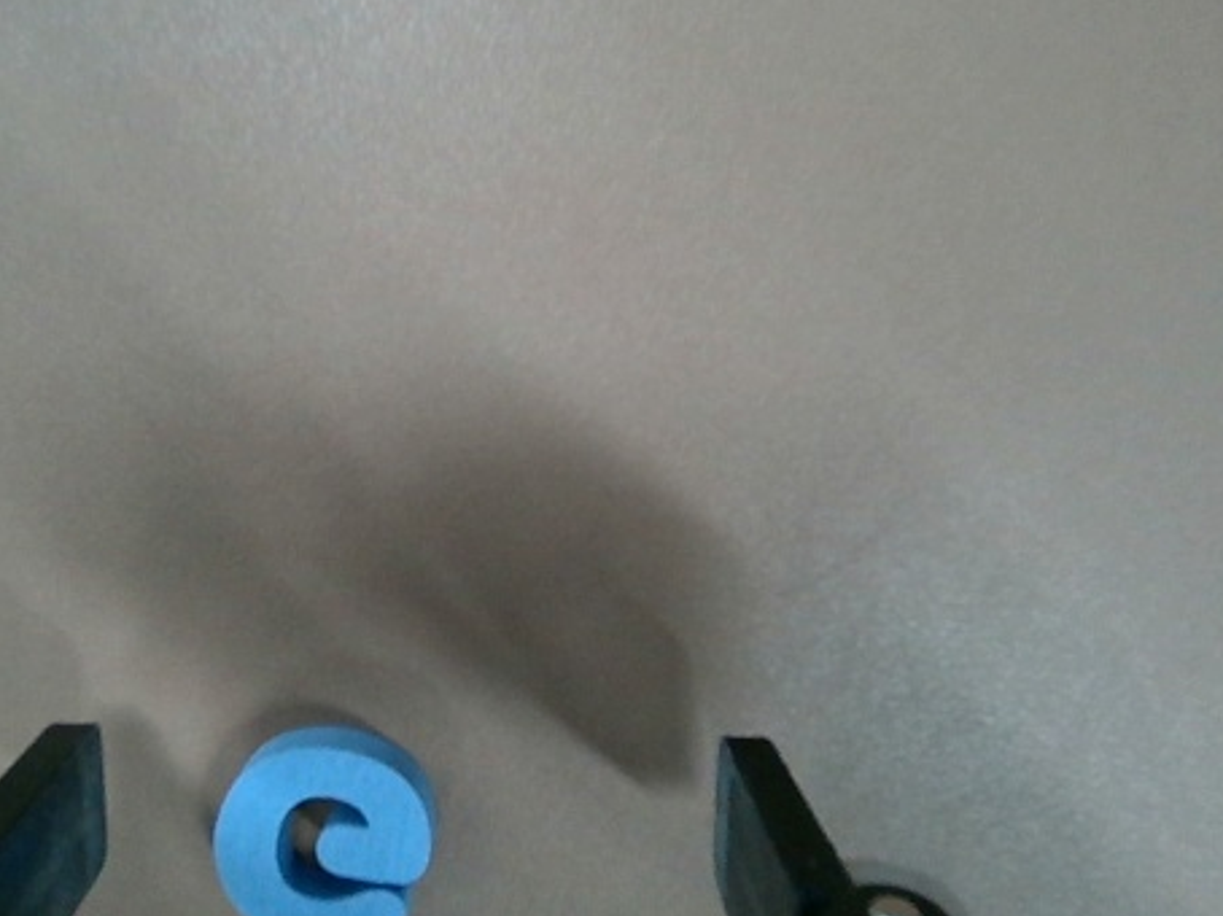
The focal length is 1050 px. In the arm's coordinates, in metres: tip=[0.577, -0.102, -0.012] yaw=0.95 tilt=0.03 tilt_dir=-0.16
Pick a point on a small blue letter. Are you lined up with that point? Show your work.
Small blue letter: at (327, 839)
Where the gripper would land: (411, 783)
Error right in the picture ~ -0.012 m
Error up in the picture ~ -0.002 m
Picture right, in the arm's axes = (cos(yaw), sin(yaw)) = (cos(0.95), sin(0.95)) = (0.582, 0.813)
Picture up, in the arm's axes = (-sin(yaw), cos(yaw)) = (-0.813, 0.582)
Move = error right * picture right + error up * picture up = -0.012 * (0.582, 0.813) + (-0.002) * (-0.813, 0.582) = (-0.005, -0.011) m
Goal = tip + move = (0.577, -0.102) + (-0.005, -0.011) = (0.572, -0.113) m
Distance to move = sqrt((-0.005)**2 + (-0.011)**2) = 0.012 m
Lined up (within 0.02 m)? 0.012 < 0.02, so yes
